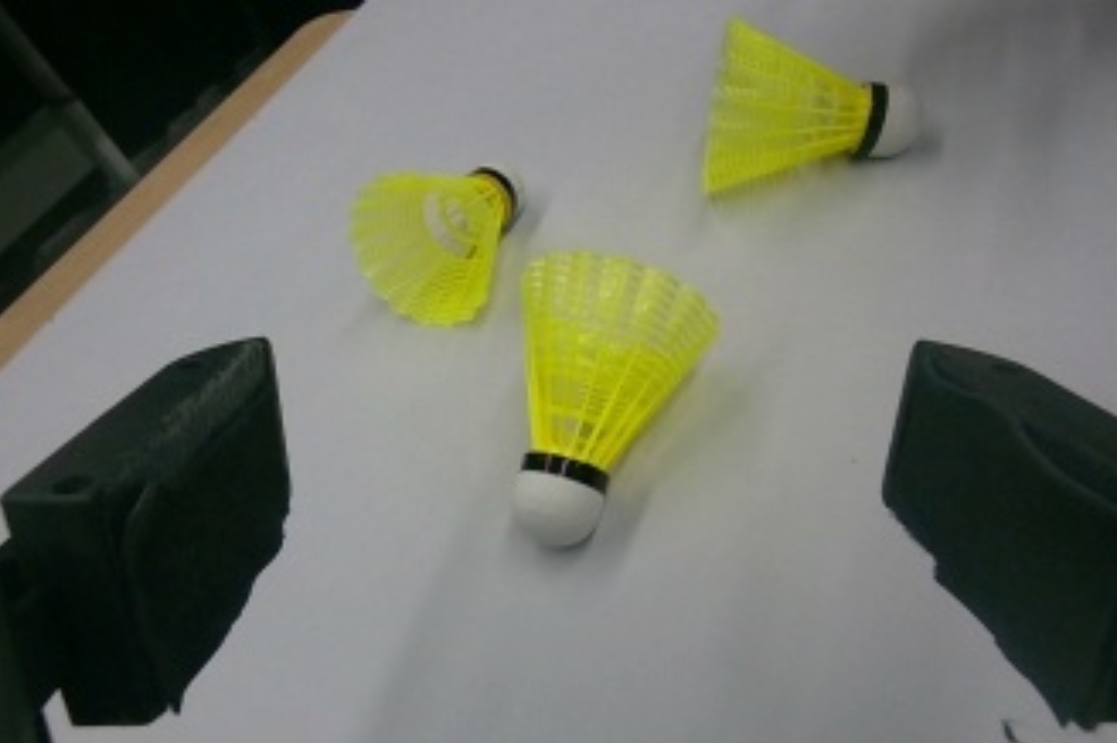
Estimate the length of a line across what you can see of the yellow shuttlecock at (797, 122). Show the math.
Physical size ≈ 7.7 cm
Edges: (714, 103), (903, 148)
Size in pixels = √((903 − 714)² + (148 − 103)²) = 194 px
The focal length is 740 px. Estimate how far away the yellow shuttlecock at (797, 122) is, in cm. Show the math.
Distance from the camera = focal length × physical size ÷ size in pixels = 740 × 7.7 ÷ 194 = 29.4 cm
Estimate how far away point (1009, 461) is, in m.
0.08
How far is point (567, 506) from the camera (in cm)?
21.1
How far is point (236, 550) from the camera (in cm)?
8.4
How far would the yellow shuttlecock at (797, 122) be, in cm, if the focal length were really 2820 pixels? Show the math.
Distance from the camera = focal length × physical size ÷ size in pixels = 2820 × 7.7 ÷ 194 = 111.9 cm
